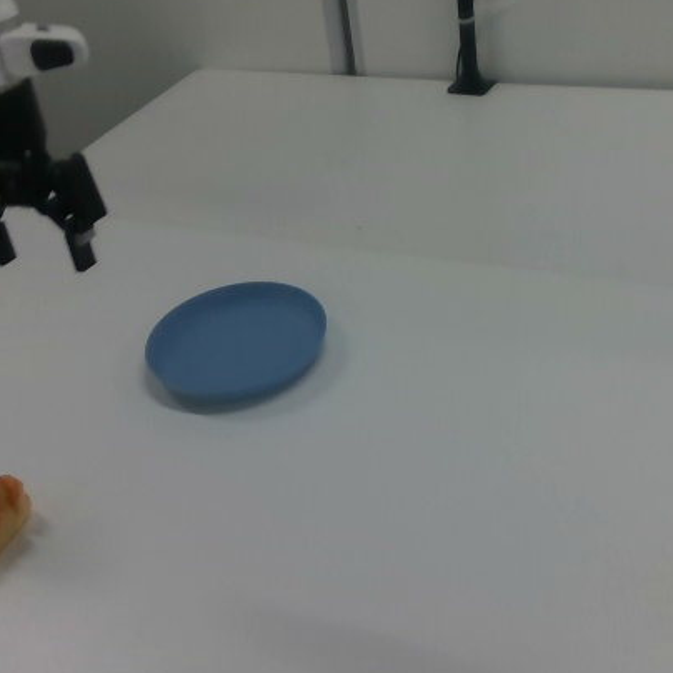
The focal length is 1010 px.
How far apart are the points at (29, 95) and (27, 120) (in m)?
0.021
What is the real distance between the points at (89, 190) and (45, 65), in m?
0.106
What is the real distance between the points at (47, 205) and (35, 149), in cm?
4.8
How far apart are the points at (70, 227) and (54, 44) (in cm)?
15.0
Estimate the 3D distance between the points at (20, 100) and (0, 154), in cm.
4.6
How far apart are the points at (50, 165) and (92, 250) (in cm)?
8.3
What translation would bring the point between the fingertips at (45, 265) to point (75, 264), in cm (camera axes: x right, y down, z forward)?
3.7, 0.0, -3.3
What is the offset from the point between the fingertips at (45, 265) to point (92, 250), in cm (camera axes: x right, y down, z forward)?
4.9, -1.2, -2.8
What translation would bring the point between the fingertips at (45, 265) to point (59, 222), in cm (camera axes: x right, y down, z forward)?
2.8, -3.5, -5.2
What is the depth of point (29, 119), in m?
0.826
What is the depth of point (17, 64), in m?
0.796
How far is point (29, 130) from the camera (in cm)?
82.8
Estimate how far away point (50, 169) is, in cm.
83.7
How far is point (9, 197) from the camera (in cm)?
86.5
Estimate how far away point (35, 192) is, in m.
0.850
